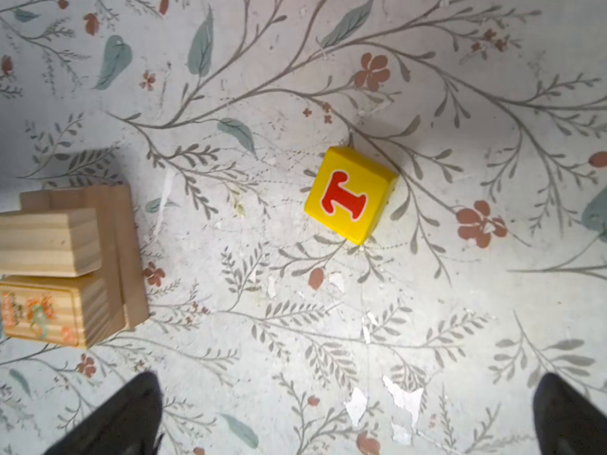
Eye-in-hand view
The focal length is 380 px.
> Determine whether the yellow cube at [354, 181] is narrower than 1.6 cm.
no
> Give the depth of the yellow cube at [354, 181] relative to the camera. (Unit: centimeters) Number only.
15.1
